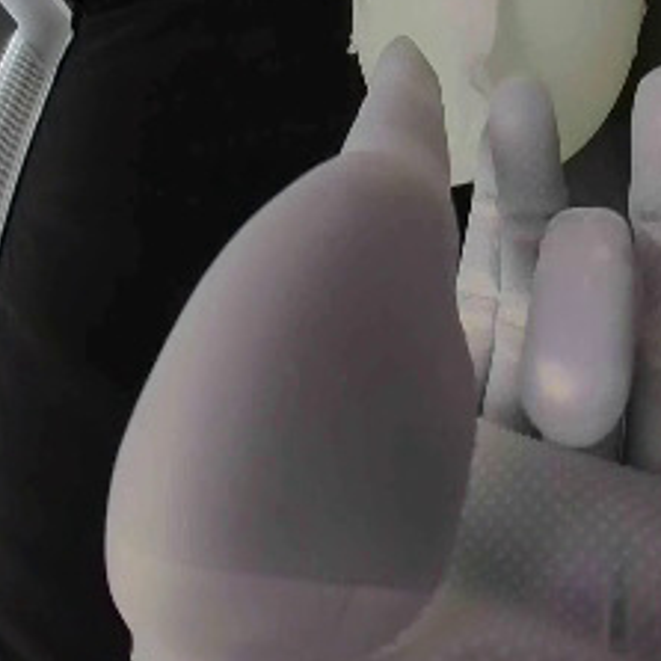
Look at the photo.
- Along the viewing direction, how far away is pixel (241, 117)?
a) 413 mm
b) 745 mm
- b) 745 mm
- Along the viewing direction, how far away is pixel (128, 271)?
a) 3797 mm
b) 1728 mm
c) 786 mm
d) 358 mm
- c) 786 mm
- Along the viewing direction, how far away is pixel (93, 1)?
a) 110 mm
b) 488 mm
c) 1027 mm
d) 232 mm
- c) 1027 mm
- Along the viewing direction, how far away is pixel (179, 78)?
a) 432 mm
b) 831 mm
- b) 831 mm
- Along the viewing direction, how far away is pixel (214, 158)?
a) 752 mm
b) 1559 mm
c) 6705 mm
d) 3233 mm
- a) 752 mm
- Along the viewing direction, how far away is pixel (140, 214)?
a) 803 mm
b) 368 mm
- a) 803 mm
